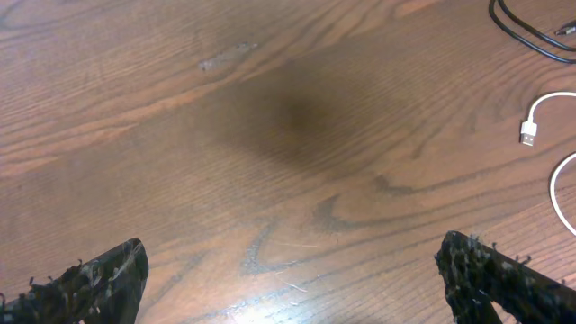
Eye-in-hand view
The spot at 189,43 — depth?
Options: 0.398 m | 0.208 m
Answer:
0.398 m
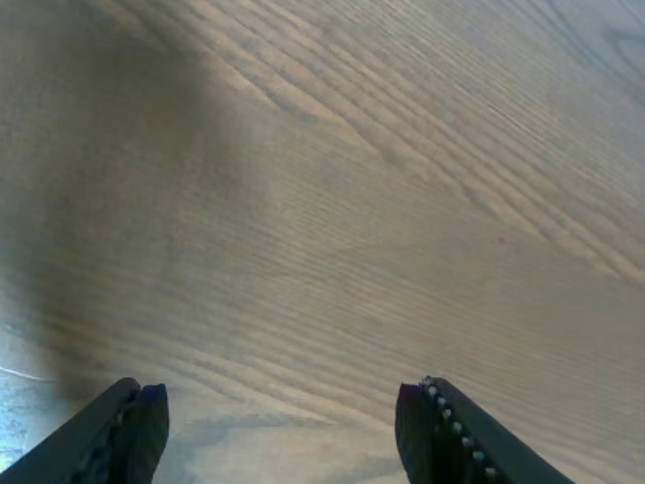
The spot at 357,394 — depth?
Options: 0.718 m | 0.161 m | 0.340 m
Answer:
0.340 m
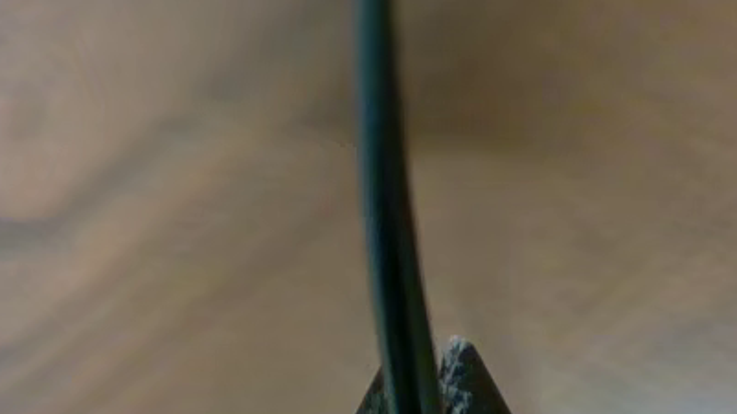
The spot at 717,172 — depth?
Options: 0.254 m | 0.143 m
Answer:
0.143 m
